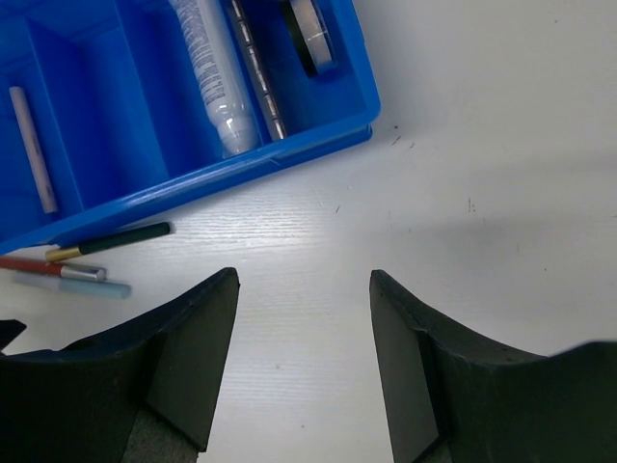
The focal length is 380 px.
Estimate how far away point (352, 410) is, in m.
0.35
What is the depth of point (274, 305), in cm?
35.8
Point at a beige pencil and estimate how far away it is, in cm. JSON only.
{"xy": [17, 95], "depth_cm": 37.0}
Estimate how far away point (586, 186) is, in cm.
31.8
